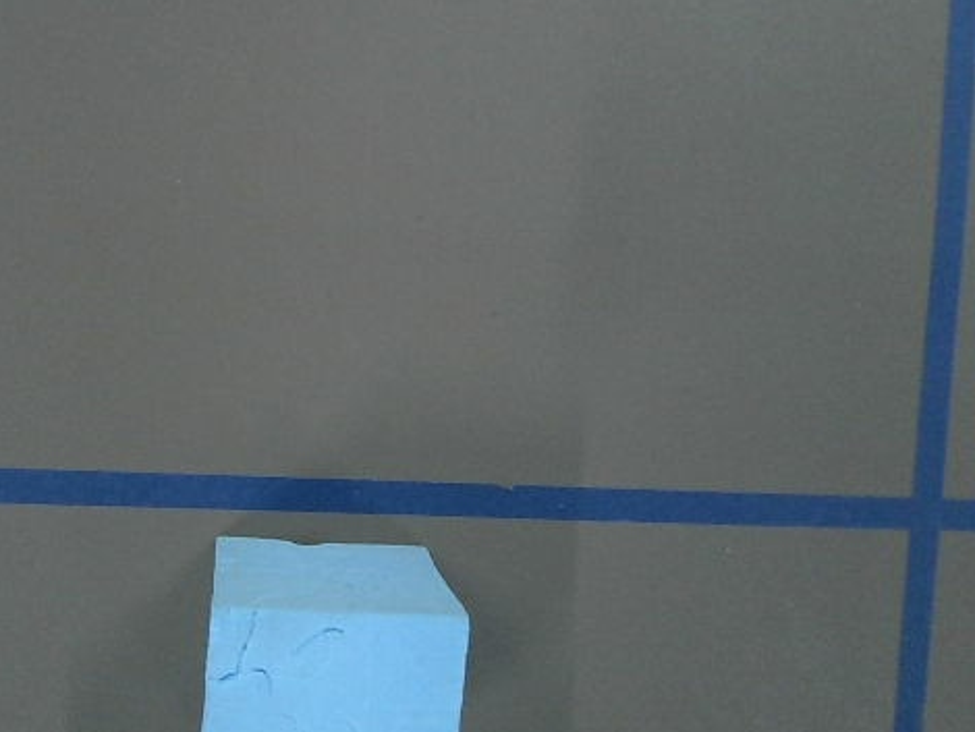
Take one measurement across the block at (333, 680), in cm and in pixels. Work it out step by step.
Physical size ≈ 5.9 cm
Endpoints: (206, 674), (461, 687)
Size in pixels = √((461 - 206)² + (687 - 674)²) = 255 px
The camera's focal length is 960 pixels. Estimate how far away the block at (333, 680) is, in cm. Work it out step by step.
Distance from the camera = focal length × physical size / size in pixels = 960 × 5.9 / 255 = 22.2 cm
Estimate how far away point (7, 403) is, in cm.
26.9
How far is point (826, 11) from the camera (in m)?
0.286
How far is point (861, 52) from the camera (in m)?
0.288
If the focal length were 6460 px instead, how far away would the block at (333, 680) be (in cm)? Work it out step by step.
Distance from the camera = focal length × physical size / size in pixels = 6460 × 5.9 / 255 = 149.5 cm
